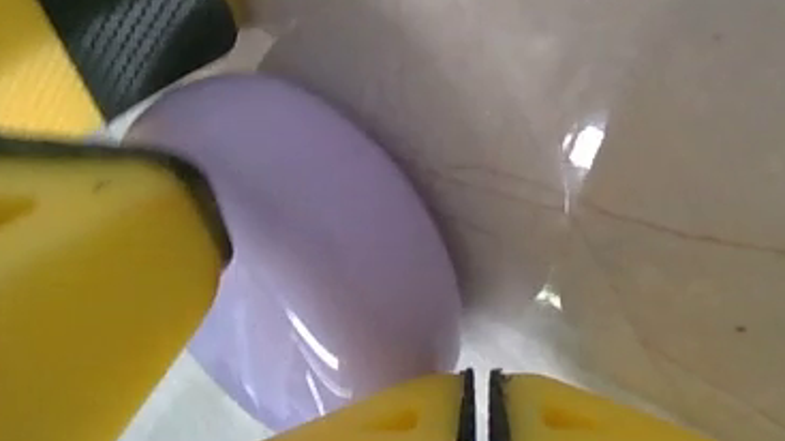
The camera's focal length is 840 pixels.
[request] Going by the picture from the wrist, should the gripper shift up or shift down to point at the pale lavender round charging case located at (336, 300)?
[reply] Up.
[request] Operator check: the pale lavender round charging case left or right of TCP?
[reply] Left.
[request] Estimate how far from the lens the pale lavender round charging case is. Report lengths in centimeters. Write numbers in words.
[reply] Eight centimetres.
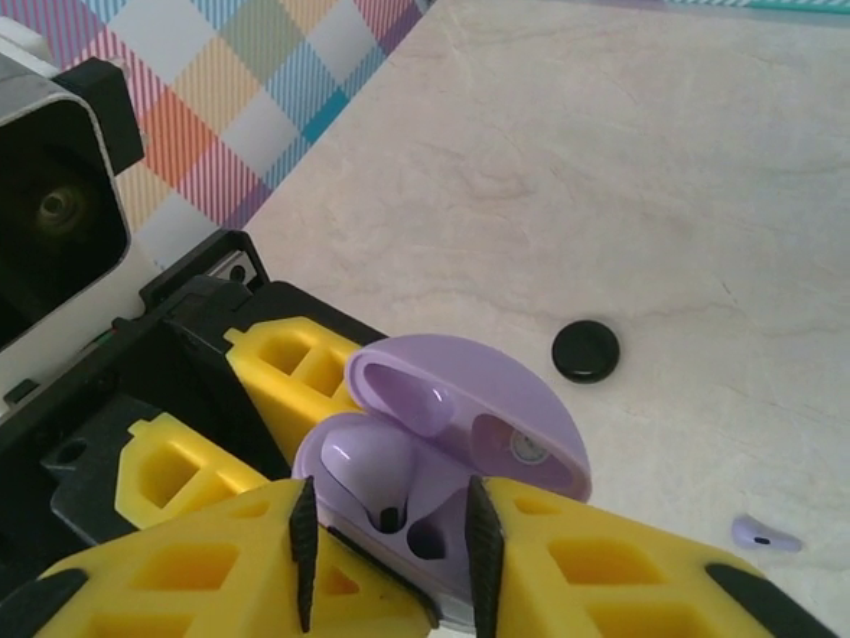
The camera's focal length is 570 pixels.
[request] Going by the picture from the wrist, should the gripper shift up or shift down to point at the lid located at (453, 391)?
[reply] Up.
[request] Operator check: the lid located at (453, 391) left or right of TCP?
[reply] Right.
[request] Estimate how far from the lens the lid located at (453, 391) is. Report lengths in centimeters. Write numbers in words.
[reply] Ten centimetres.
